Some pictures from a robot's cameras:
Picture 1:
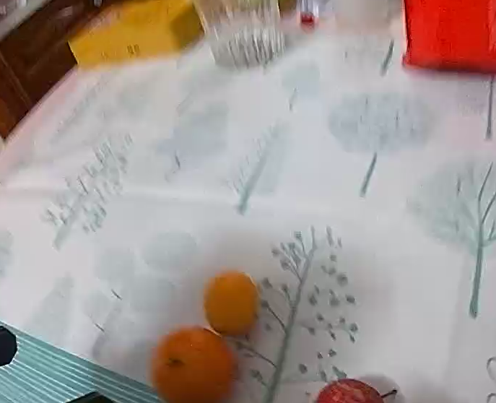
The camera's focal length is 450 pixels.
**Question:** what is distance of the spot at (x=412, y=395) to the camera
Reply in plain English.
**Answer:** The spot at (x=412, y=395) is at a depth of 19.6cm.

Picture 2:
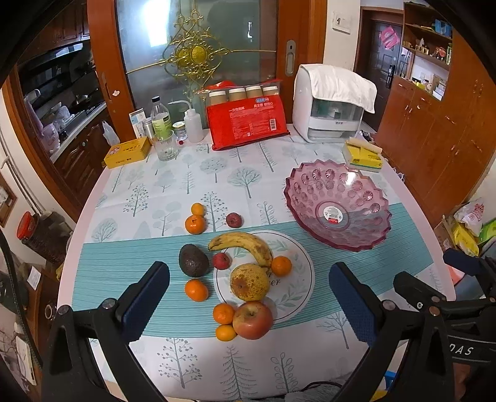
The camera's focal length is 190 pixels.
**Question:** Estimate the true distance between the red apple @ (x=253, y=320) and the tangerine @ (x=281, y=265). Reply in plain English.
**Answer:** The red apple @ (x=253, y=320) and the tangerine @ (x=281, y=265) sit about 12.0cm from each other.

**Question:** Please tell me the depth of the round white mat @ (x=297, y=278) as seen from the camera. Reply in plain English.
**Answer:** Seen from the camera, the round white mat @ (x=297, y=278) lies at a depth of 35.7cm.

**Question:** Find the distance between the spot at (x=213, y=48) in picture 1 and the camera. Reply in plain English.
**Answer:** Measured from the camera, the spot at (x=213, y=48) in picture 1 is 45.5cm away.

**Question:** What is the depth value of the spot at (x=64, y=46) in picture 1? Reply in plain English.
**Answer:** From where the picture was taken, the spot at (x=64, y=46) in picture 1 is about 136.3cm away.

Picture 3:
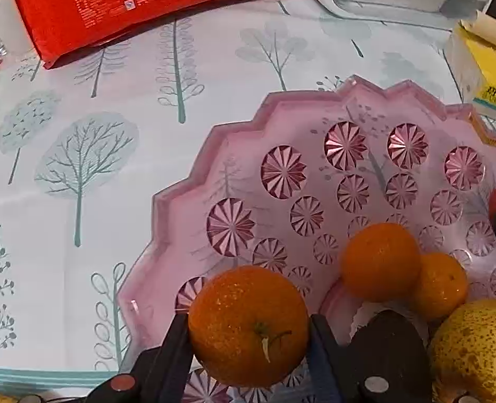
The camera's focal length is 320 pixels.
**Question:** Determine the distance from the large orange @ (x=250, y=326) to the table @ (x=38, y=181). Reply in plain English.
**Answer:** In the real scene, the large orange @ (x=250, y=326) and the table @ (x=38, y=181) are separated by 23.7cm, point to point.

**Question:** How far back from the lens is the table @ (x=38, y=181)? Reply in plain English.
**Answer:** In camera coordinates, the table @ (x=38, y=181) has a depth of 23.4cm.

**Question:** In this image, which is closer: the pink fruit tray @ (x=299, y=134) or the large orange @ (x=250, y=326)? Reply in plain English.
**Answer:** The nearer to the camera, of the pink fruit tray @ (x=299, y=134) and the large orange @ (x=250, y=326), is the large orange.

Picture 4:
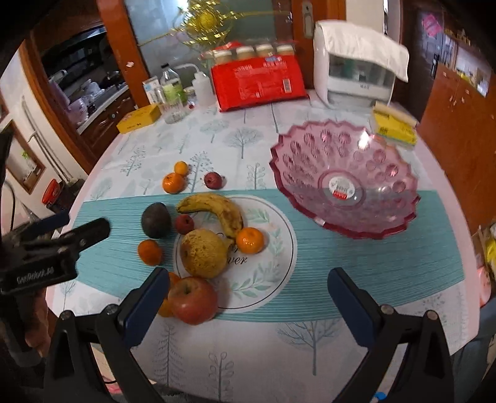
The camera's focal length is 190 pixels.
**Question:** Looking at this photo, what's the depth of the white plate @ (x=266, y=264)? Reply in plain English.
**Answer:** From the lens, the white plate @ (x=266, y=264) is about 27.7cm away.

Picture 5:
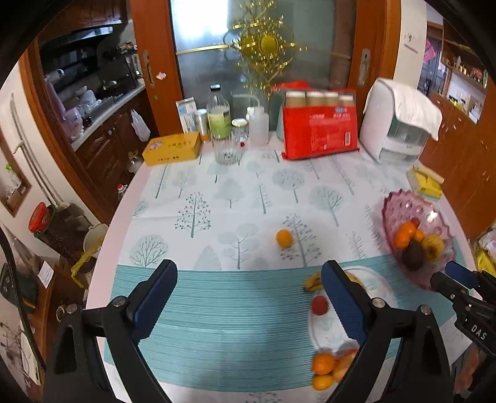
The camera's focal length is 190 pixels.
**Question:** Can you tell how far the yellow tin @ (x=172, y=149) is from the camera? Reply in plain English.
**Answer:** Relative to the camera, the yellow tin @ (x=172, y=149) sits at a depth of 53.3cm.

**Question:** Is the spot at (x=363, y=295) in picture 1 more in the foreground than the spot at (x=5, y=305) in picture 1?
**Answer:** Yes.

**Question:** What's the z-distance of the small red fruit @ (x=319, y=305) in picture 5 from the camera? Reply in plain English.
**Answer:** The distance from the camera to the small red fruit @ (x=319, y=305) in picture 5 is 26.9cm.

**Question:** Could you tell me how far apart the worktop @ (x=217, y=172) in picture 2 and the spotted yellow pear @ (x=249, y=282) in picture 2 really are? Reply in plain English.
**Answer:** The segment joining the worktop @ (x=217, y=172) in picture 2 and the spotted yellow pear @ (x=249, y=282) in picture 2 has a length of 35.9cm.

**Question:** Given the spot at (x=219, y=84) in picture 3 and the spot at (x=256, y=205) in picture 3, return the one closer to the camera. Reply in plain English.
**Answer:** Of the spot at (x=256, y=205) in picture 3 and the spot at (x=219, y=84) in picture 3, the one nearer the lens is the spot at (x=256, y=205) in picture 3.

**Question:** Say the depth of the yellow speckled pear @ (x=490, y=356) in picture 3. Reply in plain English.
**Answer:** The distance between the lens and the yellow speckled pear @ (x=490, y=356) in picture 3 is 9.8cm.

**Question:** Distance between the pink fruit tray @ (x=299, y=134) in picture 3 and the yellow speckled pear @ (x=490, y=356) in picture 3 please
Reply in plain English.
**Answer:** The Euclidean distance from the pink fruit tray @ (x=299, y=134) in picture 3 to the yellow speckled pear @ (x=490, y=356) in picture 3 measures 14.9cm.

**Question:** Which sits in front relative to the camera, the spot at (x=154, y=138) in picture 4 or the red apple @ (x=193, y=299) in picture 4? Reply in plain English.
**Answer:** Looking at the spot at (x=154, y=138) in picture 4 and the red apple @ (x=193, y=299) in picture 4, the camera sits closer to the red apple @ (x=193, y=299) in picture 4.

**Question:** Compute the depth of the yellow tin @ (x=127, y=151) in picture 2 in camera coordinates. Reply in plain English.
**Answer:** From the lens, the yellow tin @ (x=127, y=151) in picture 2 is about 58.9cm away.

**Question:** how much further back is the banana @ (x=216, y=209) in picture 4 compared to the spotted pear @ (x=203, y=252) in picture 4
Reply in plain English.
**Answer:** From the camera, the banana @ (x=216, y=209) in picture 4 is more distant than the spotted pear @ (x=203, y=252) in picture 4 by 7.2cm.

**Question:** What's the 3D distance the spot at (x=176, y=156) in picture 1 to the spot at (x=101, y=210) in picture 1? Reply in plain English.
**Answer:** distance from the spot at (x=176, y=156) in picture 1 to the spot at (x=101, y=210) in picture 1 is roughly 7.7cm

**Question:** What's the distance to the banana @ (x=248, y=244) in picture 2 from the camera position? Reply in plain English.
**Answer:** From the lens, the banana @ (x=248, y=244) in picture 2 is about 37.8cm away.

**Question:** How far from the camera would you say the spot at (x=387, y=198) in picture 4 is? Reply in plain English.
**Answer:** Looking through the camera, the spot at (x=387, y=198) in picture 4 is about 28.0cm away.

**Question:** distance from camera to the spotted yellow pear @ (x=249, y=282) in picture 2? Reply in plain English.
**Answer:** The distance from the camera to the spotted yellow pear @ (x=249, y=282) in picture 2 is 29.8cm.

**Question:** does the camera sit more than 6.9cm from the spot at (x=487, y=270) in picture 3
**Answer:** Yes.

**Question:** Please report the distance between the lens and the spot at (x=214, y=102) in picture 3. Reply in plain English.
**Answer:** Judging by eye, the spot at (x=214, y=102) in picture 3 is 26.3cm from the camera.

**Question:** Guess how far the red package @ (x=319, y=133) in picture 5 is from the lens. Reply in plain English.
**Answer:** Measured from the camera, the red package @ (x=319, y=133) in picture 5 is 49.2cm away.

